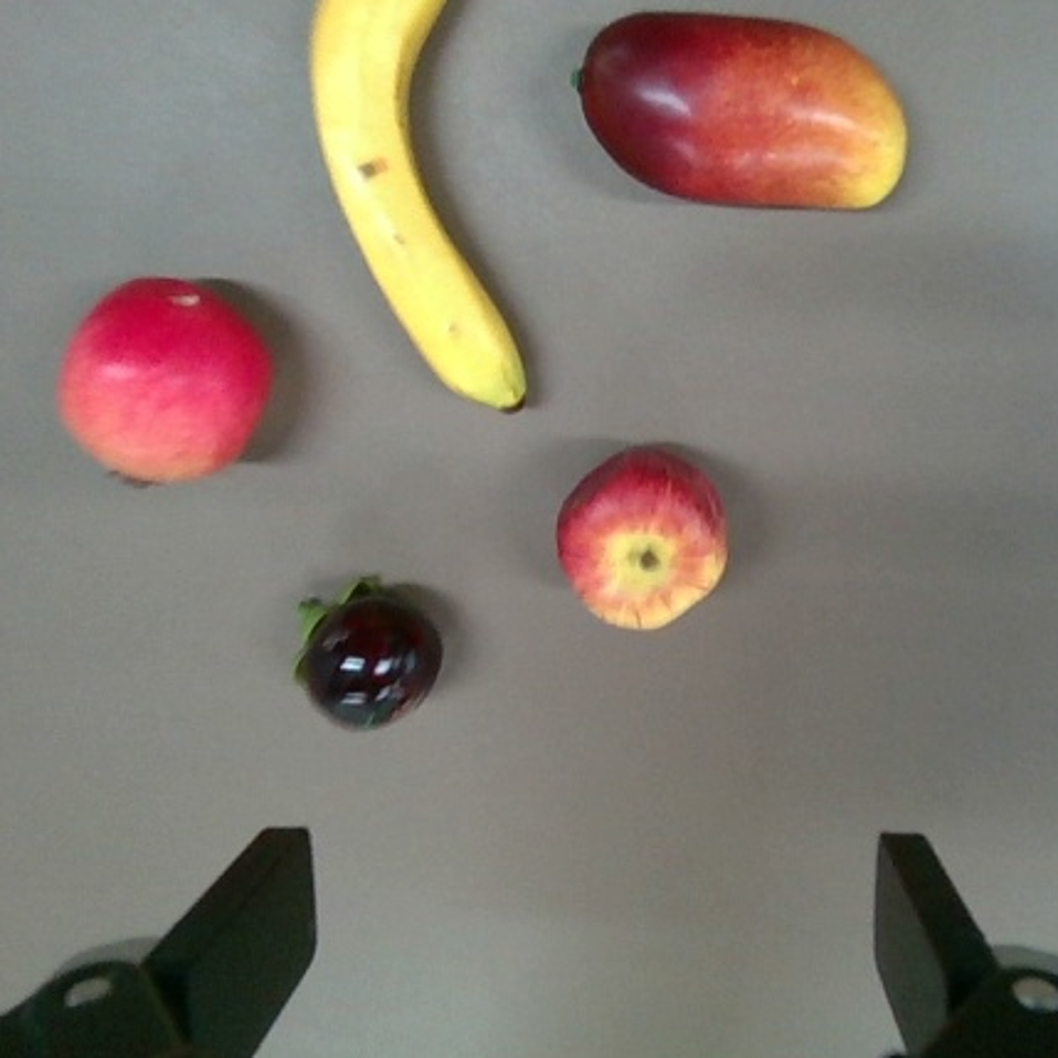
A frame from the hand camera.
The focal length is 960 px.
On a slide of this picture viewed from its reverse side, which way from the small dark plum-like fruit at (368, 664) is the larger red round fruit at (166, 376), right or left?
right
Which side edge of the image is the small dark plum-like fruit at (368, 664) not close to, left or right?
right
